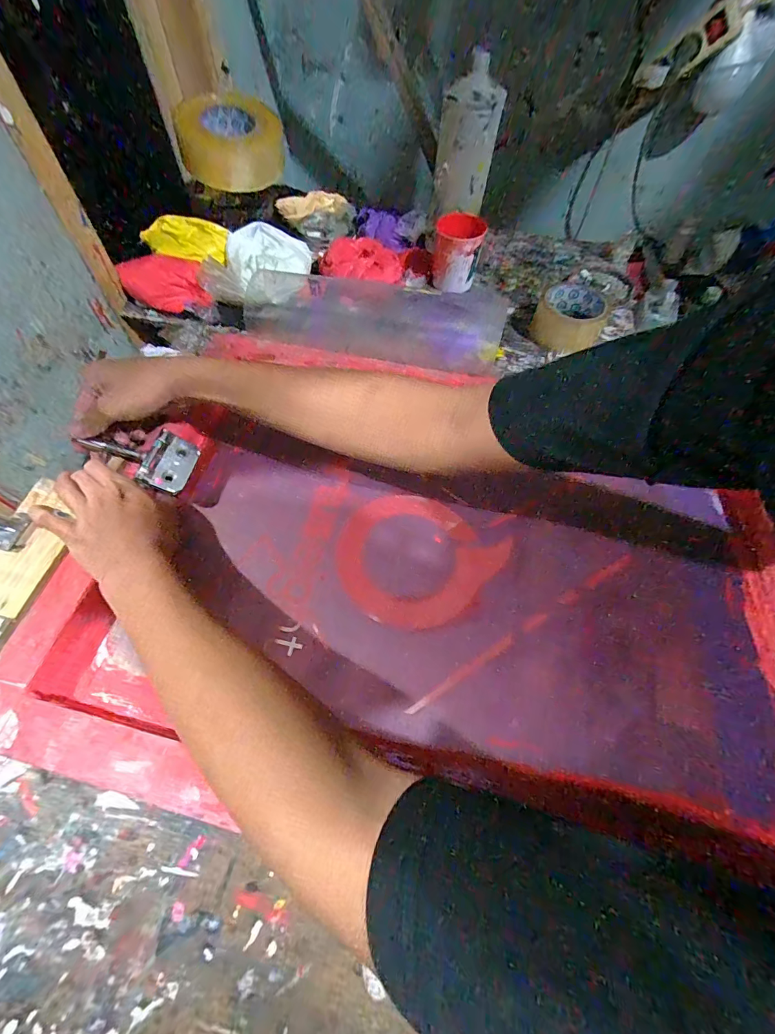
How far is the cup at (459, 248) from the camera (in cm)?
61.1
